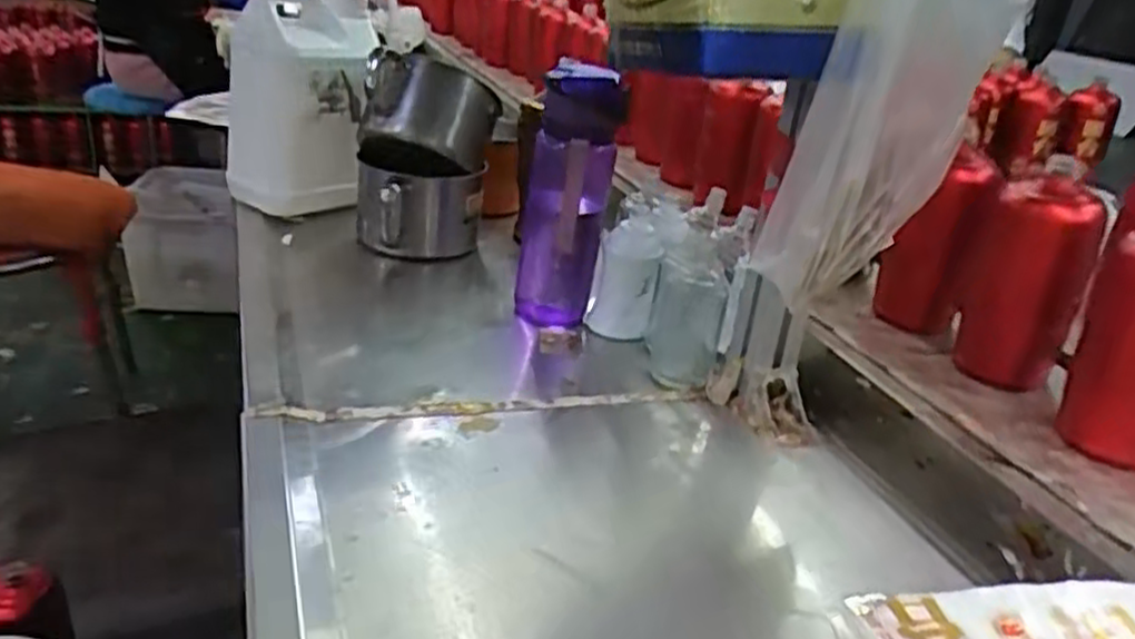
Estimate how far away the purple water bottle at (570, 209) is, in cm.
76.1
